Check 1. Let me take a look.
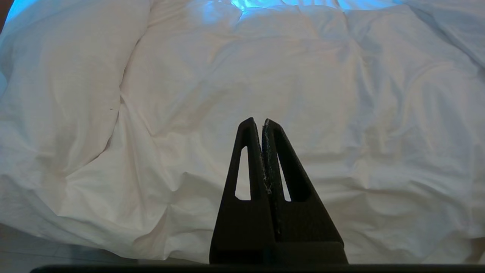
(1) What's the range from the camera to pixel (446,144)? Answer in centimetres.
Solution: roughly 38.0 centimeters
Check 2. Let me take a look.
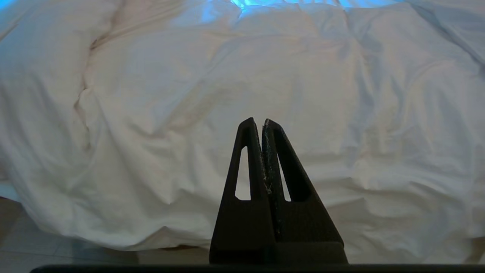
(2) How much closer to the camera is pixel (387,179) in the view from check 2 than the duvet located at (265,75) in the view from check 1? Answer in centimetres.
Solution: 5.8 centimeters
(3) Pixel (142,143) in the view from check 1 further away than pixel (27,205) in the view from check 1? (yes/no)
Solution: yes
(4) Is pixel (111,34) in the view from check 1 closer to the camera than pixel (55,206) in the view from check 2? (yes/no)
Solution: no
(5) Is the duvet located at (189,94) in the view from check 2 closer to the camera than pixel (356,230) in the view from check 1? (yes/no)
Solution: no
